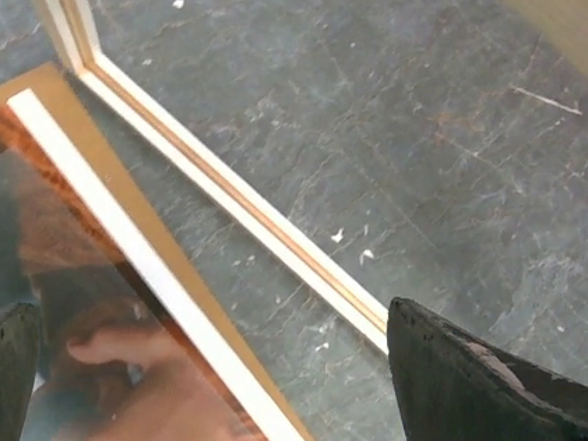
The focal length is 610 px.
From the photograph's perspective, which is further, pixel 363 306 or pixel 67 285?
pixel 363 306

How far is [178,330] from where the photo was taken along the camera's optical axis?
0.366m

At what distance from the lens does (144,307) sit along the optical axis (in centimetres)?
36.3

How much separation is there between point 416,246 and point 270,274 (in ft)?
0.371

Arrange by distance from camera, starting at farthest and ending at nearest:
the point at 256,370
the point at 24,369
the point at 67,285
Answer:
the point at 256,370
the point at 67,285
the point at 24,369

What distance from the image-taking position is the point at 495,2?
53.9cm

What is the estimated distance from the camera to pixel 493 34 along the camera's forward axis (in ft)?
1.734

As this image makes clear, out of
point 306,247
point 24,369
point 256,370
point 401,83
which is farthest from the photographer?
point 401,83

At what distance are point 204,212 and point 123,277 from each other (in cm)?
6.9

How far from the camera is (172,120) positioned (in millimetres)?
407

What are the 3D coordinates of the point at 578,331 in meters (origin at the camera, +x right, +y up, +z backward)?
(0.209, -0.083, -0.473)

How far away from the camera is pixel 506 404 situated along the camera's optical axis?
0.092m

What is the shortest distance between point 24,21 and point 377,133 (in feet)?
0.858

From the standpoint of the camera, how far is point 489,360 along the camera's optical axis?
10.5 centimetres

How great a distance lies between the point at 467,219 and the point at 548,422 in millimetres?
398

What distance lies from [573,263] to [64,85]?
39.6 centimetres

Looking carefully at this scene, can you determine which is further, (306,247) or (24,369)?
(306,247)

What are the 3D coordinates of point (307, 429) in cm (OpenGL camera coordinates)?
(0.8, -13.2, -38.1)

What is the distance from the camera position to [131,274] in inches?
14.41

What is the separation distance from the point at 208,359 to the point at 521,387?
293 millimetres

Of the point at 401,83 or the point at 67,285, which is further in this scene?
the point at 401,83

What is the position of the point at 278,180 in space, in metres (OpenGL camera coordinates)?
(-0.012, 0.027, -0.422)

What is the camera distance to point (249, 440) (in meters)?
0.364
